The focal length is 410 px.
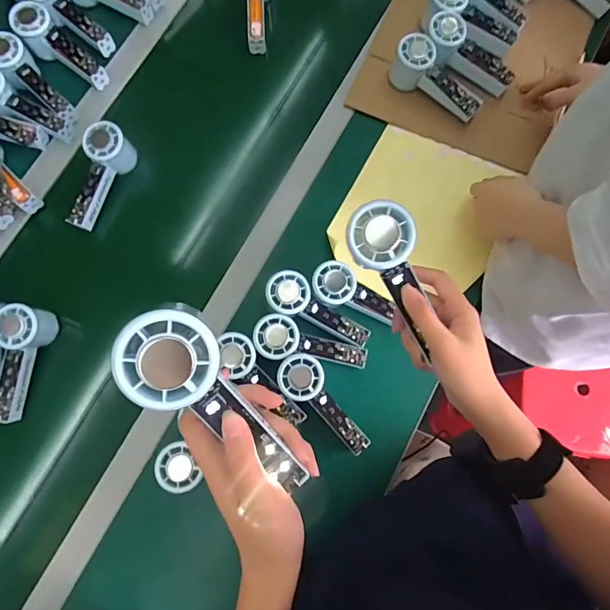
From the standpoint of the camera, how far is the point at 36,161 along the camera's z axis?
0.622m

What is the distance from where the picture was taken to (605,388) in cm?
86.7

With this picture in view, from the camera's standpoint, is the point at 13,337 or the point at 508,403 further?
the point at 13,337

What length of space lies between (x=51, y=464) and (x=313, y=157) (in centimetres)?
154.5

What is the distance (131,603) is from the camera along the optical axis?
20.96 inches

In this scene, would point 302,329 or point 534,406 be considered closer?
point 302,329

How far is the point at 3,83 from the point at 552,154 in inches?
29.46

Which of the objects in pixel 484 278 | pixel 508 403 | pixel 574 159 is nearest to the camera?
pixel 508 403

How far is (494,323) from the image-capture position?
0.579 metres

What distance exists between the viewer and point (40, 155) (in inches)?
24.43

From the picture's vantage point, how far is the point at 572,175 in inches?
16.92

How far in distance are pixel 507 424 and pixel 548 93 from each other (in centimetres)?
54.8

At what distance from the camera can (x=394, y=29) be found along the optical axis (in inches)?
26.43

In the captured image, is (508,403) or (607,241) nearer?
(607,241)

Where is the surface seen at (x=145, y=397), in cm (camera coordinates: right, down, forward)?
(-9.1, 5.3, 23.2)

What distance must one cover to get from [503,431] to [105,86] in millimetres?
723

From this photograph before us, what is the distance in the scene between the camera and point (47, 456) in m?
1.503

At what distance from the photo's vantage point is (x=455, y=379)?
342 millimetres

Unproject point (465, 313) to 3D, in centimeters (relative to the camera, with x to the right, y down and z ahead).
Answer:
(14.0, 0.7, 35.6)

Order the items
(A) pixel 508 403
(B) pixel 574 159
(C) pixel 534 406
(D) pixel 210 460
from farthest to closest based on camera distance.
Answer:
(C) pixel 534 406
(B) pixel 574 159
(A) pixel 508 403
(D) pixel 210 460

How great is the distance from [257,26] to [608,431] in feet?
3.336

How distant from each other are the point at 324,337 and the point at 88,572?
0.427m

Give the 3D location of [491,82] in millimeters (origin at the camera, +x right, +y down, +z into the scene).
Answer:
(283, -339, 622)
